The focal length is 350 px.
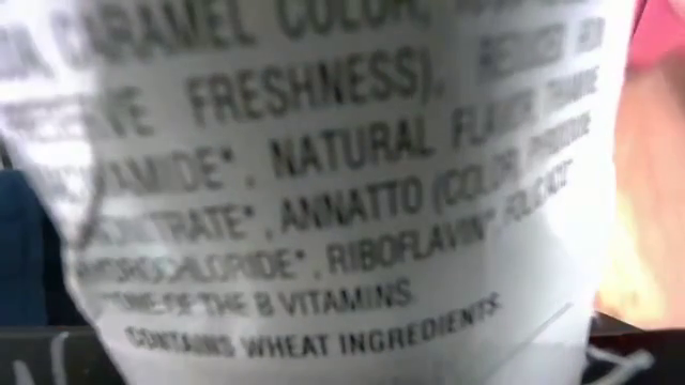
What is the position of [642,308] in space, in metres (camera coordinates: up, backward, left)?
(-0.106, -0.318, -0.281)

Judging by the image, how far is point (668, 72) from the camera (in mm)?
305

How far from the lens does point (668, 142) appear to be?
1.009 feet

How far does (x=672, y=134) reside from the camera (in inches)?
12.06

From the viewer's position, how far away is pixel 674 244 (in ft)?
1.013

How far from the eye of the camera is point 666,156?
1.012 feet

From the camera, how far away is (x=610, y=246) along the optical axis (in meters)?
0.324

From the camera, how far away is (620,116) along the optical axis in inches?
12.51

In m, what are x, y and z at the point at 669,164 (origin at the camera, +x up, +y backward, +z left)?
(0.027, -0.308, -0.297)

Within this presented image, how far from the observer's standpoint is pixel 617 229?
12.67 inches

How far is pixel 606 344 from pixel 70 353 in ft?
0.222

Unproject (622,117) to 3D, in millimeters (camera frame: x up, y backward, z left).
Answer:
(72, -317, -262)

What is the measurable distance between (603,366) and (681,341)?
0.037ft

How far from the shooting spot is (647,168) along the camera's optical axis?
1.027ft

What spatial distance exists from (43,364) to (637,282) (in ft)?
1.388
